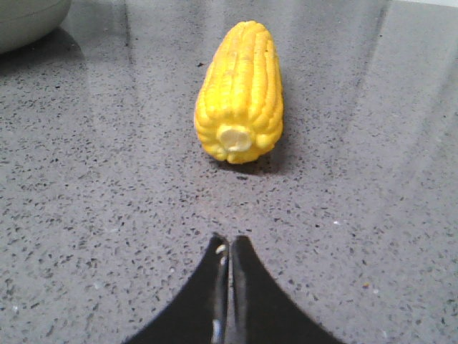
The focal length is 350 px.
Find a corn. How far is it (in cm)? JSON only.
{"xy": [239, 104], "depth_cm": 18.0}
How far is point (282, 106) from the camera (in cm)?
20.2
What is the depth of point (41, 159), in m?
0.200
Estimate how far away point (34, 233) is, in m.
0.160
